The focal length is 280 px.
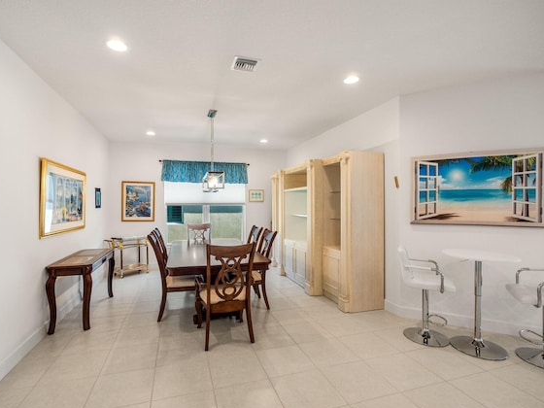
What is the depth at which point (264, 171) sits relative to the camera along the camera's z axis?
6.45 metres

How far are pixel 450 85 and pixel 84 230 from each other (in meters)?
5.13

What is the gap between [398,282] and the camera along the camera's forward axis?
3440 mm

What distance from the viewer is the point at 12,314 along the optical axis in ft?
7.43

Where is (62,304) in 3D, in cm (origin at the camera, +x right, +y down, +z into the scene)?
(-253, 121, 326)

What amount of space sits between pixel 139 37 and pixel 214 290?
2365mm

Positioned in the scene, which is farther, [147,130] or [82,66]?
[147,130]

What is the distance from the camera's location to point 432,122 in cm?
322

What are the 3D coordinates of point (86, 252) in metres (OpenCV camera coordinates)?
(-2.48, 0.64, 3.63)

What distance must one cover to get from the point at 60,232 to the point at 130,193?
8.08 ft

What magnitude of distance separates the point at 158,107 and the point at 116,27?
169cm

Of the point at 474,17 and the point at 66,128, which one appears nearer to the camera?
the point at 474,17

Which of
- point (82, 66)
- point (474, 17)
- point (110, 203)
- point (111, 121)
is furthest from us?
point (110, 203)

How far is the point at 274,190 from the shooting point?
5845 mm

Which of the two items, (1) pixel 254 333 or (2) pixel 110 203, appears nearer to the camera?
(1) pixel 254 333

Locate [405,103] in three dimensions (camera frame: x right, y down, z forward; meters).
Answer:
(1.59, -1.20, 3.33)

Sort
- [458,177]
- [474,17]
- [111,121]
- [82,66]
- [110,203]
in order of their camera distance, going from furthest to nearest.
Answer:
[110,203] → [111,121] → [458,177] → [82,66] → [474,17]

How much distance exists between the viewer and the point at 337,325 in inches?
124

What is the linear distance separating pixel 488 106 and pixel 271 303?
3436 mm

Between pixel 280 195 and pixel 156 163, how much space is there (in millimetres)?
2656

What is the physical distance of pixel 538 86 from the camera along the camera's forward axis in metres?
2.82

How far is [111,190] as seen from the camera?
539cm

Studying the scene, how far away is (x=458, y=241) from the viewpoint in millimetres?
3149
